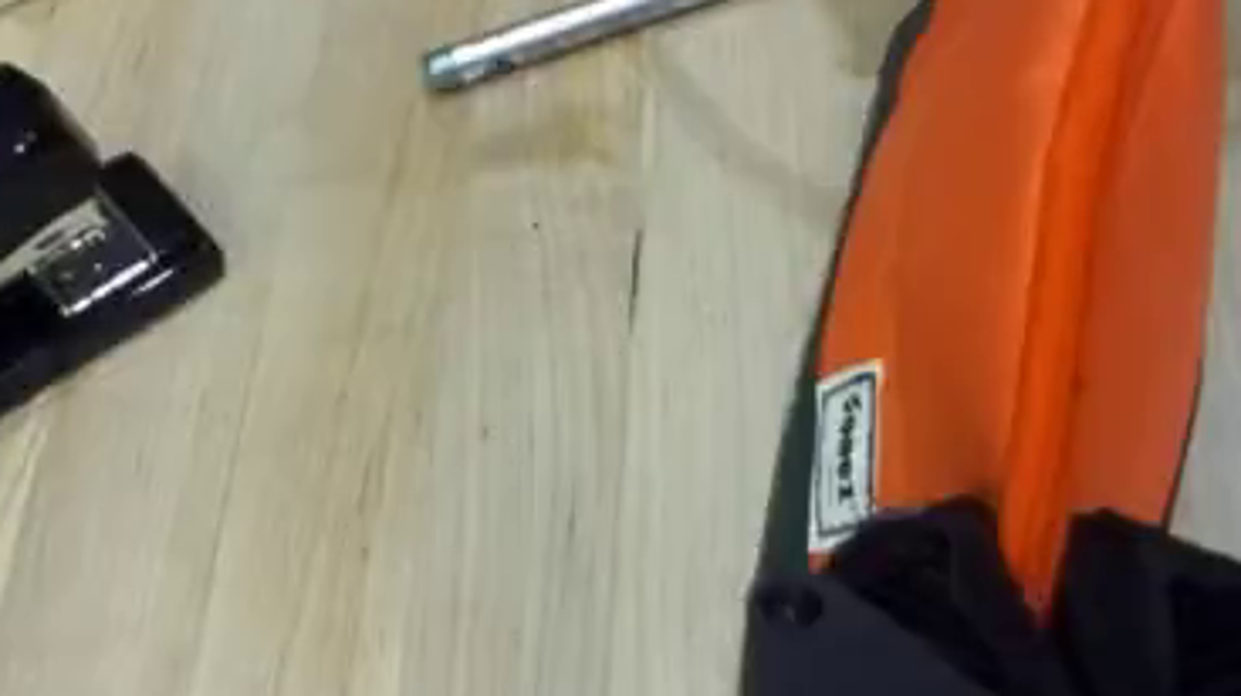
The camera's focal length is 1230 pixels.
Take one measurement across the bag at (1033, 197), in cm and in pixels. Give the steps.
True size ≈ 7.1 cm
Endpoints: (868, 162), (1211, 236)
Apparent size = √((1211 - 868)² + (236 - 162)²) = 351 px
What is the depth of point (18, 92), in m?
0.258
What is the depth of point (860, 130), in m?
0.339
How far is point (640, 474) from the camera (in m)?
0.292
